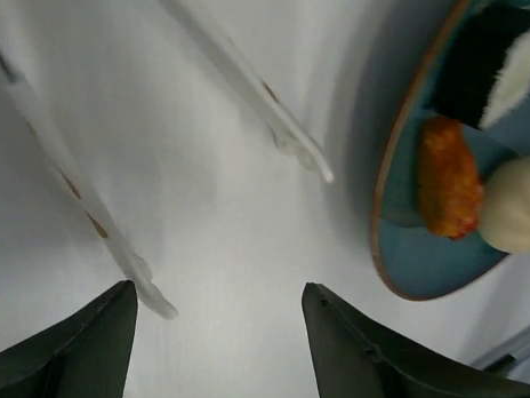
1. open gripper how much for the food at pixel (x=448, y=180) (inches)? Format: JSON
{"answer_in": 1.1}
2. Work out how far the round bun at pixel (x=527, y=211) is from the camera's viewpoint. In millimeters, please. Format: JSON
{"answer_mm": 250}
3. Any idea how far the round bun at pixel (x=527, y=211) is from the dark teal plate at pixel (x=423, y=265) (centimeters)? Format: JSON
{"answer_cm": 6.5}
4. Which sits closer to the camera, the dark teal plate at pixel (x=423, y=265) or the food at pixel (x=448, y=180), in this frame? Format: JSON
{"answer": "food"}
